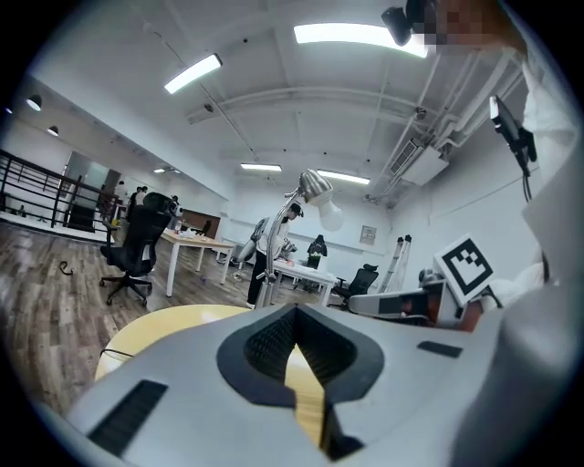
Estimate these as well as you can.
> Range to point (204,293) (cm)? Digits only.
176.6
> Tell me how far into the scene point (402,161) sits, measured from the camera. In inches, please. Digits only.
75.5
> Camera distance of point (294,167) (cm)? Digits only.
387.8
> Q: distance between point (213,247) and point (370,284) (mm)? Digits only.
2890
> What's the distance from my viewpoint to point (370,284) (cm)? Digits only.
243.3
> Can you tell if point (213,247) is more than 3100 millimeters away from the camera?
no
